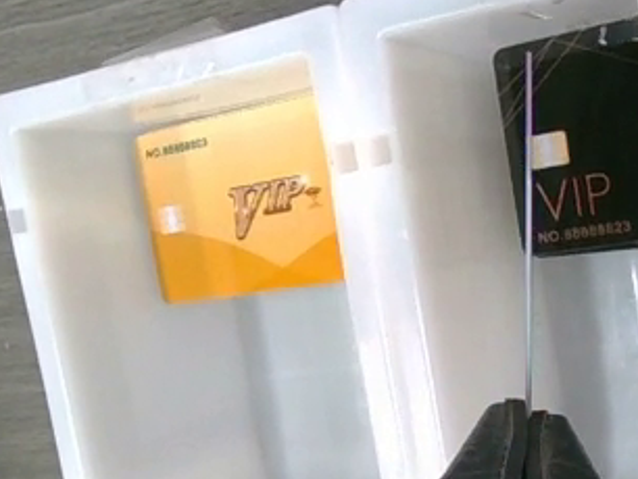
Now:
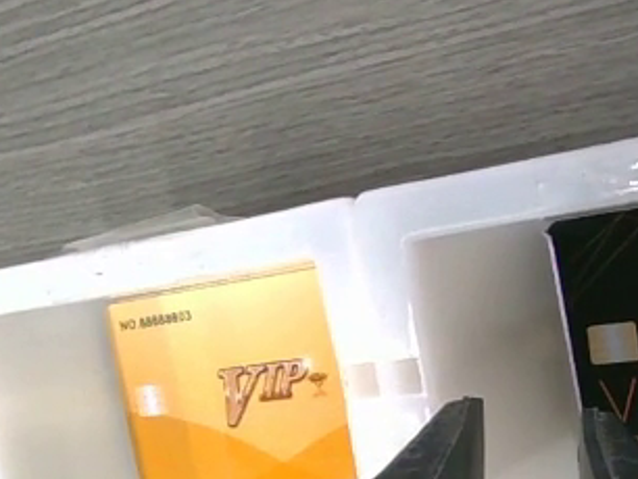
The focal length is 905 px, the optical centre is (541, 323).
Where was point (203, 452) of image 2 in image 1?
[215, 263]
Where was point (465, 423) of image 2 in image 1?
on the gripper
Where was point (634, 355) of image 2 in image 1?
[564, 159]
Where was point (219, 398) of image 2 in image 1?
[230, 214]
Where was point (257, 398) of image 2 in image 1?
[262, 212]
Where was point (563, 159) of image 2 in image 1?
out of view
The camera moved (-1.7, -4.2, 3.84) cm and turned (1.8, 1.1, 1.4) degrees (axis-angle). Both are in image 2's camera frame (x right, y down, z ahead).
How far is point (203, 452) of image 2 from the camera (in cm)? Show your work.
Match in image 1: (215, 263)
Lens distortion: small
Corrected for the turn = (215, 263) rotated by (-1.8, -1.1, -1.4) degrees = (195, 299)
Disparity in y = 299 - 452 = -153 px
Pixels from centre = 299 - 323 = -24 px
Depth = (focal length * move down - pixels from centre * move ahead) / disparity = (905 * (-4.2) - (-24) * 3.84) / (-153) = (-3801 - (-92.16)) / (-153) = -3708.84 / (-153) = 24.2 cm
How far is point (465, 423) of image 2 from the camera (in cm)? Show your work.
Match in image 1: it moves with the camera, so can't triangulate
Estimated depth ~ 13.5 cm
